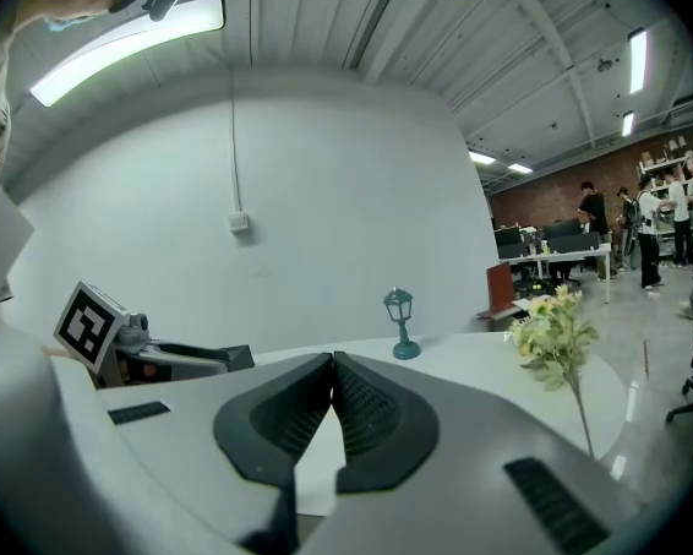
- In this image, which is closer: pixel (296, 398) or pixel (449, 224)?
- pixel (296, 398)
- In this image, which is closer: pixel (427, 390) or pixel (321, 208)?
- pixel (427, 390)
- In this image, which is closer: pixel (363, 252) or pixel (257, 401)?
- pixel (257, 401)
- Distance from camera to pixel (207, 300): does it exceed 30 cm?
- yes
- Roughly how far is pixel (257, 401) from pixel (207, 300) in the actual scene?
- 97.0 cm
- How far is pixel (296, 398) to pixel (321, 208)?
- 97.7 cm
